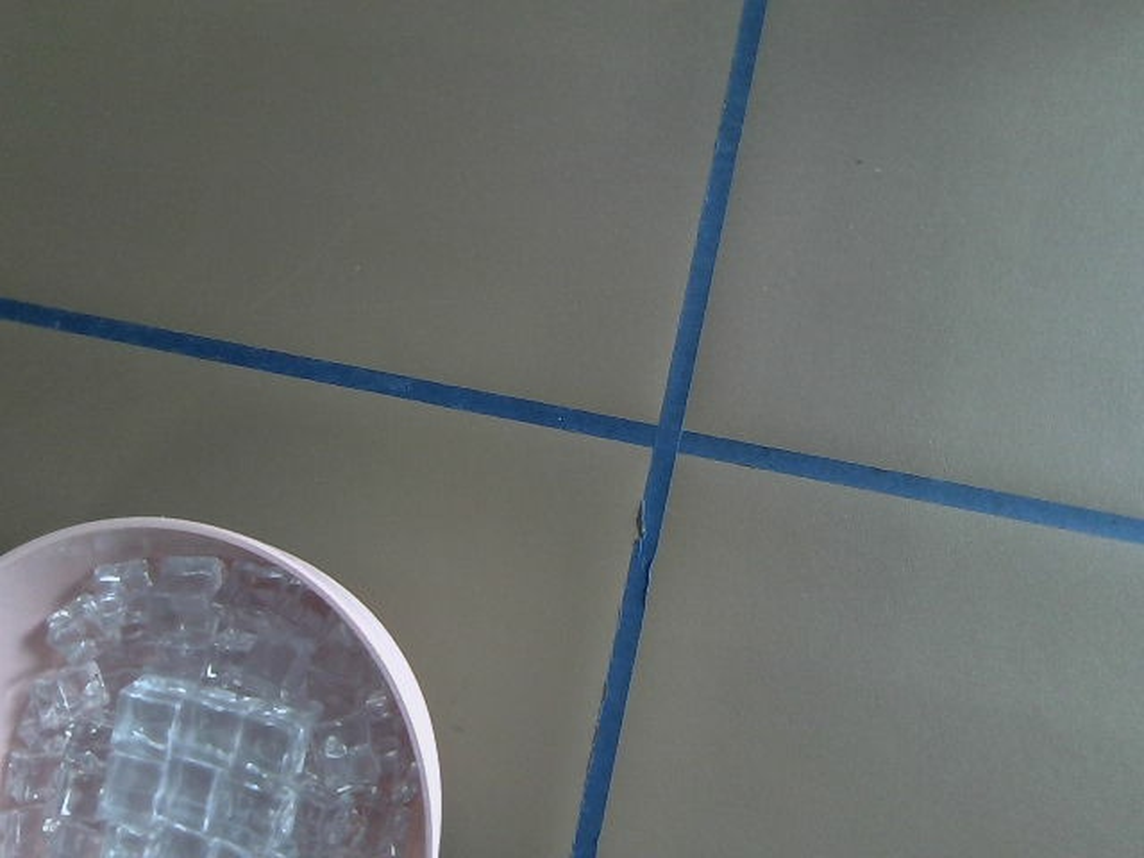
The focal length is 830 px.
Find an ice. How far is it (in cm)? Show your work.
Pixel: (33, 773)
Edges: (30, 802), (34, 752)
Apparent span = √((34 - 30)² + (802 - 752)²) = 50 px
Real span ≈ 1.9 cm
Distance = focal length × real span / apparent span = 830 × 1.9 / 50 = 31.5 cm
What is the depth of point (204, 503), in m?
0.37
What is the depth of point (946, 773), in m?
0.34
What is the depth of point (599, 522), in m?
0.36
